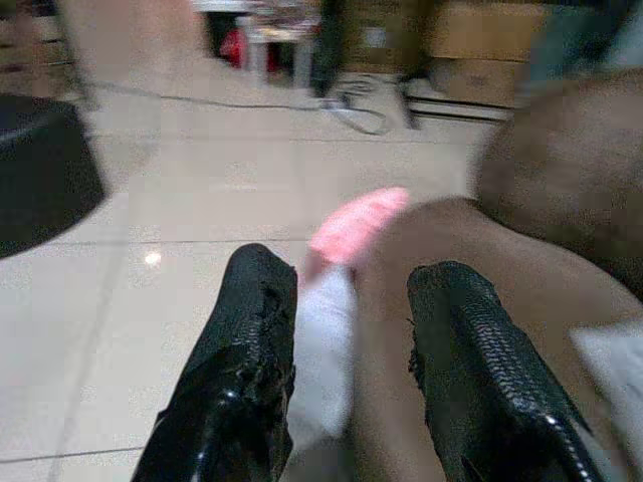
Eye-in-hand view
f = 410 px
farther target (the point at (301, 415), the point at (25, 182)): The point at (25, 182).
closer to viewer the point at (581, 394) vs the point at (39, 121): The point at (581, 394).
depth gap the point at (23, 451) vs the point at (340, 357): 21.6 centimeters.
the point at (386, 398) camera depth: 53.4 centimeters.
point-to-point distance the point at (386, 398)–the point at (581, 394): 24.9 centimeters.
